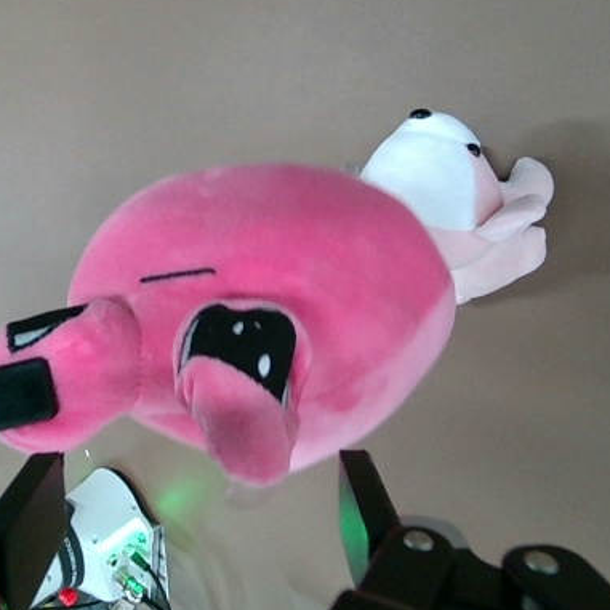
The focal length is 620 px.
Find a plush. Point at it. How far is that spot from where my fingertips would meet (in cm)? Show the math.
Where the fingertips would meet: at (200, 473), depth: about 16.4 cm
Plush: at (260, 309), depth: about 18.0 cm
Forward = object depth - fingertip depth = 18.0 - 16.4 = 1.6 cm
Right of the fingertips: about 1.6 cm
Down from the fingertips: about -4.2 cm
Total distance = sqrt(forward^2 + right^2 + down^2) = sqrt(1.6^2 + 1.6^2 + (-4.2)^2) = 4.8 cm
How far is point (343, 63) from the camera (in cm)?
60.0
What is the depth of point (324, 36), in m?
0.609
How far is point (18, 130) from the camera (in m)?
1.019
